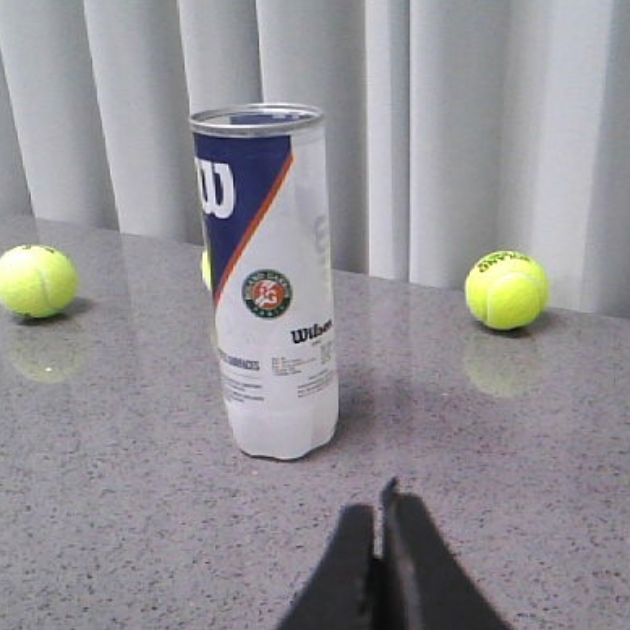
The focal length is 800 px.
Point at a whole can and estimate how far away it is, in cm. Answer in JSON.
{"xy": [261, 157], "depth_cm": 41.5}
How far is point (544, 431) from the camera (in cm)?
53.5
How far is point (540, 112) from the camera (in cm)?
68.7
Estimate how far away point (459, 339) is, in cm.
67.2
